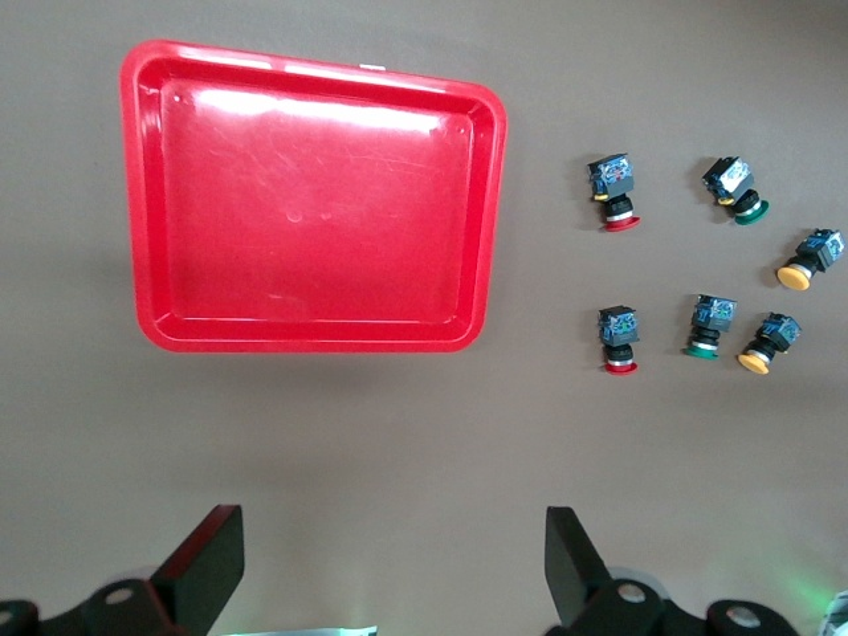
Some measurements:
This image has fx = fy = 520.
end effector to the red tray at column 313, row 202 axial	34.3 centimetres
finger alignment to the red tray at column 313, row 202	left by 10.1 centimetres, then up by 15.0 centimetres
